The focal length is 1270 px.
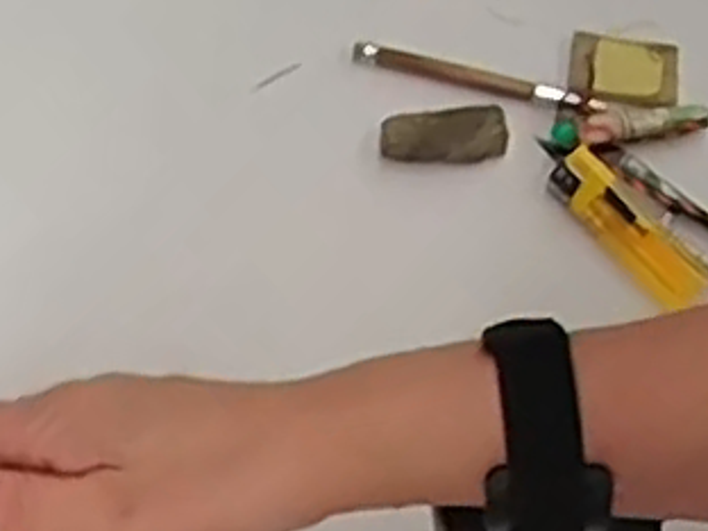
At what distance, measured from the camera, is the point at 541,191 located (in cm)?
52.4

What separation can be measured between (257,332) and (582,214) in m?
0.146

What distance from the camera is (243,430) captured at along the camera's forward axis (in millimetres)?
364

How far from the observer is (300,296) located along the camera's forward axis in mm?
542

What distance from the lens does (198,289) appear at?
54.5 centimetres

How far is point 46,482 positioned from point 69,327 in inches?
7.36

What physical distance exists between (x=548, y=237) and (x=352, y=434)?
0.190 m

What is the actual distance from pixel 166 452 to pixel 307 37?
0.800 feet

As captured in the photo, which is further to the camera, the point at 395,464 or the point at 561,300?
the point at 561,300

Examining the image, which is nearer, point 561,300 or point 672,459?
point 672,459

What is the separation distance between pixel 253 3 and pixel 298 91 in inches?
1.82

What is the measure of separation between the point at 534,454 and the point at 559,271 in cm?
17.7

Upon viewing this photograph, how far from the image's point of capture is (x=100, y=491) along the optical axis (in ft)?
1.175

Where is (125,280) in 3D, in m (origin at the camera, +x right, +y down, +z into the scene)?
(-0.096, 0.006, 0.544)

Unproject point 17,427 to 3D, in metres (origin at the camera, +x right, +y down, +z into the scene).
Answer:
(-0.098, 0.047, 0.378)

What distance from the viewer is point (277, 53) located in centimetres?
54.7

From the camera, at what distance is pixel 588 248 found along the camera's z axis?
51.9 cm

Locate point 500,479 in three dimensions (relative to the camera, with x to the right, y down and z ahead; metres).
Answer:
(0.041, 0.060, 0.359)

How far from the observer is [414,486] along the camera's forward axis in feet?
1.186

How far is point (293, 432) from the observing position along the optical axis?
36.1 cm
